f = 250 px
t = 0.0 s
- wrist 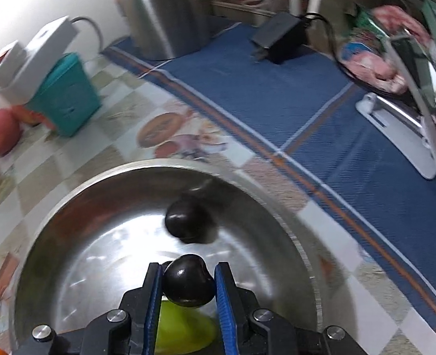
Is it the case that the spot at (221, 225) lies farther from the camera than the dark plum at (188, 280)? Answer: Yep.
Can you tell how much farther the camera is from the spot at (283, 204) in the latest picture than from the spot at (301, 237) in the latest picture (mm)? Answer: 47
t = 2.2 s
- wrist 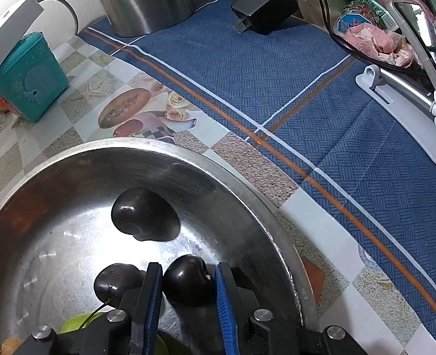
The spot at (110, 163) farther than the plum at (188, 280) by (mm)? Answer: 33
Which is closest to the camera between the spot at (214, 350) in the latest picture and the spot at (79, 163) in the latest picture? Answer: spot at (214, 350) in the latest picture
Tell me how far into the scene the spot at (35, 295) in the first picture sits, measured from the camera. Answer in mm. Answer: 144
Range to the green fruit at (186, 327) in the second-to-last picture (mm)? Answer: 117
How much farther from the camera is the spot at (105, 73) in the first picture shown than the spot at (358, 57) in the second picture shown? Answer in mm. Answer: 128
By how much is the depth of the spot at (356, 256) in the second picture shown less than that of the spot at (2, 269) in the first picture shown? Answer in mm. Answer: 56
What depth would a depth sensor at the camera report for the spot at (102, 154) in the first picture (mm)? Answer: 238
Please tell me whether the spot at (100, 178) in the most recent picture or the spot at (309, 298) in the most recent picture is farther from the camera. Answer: spot at (100, 178) in the most recent picture
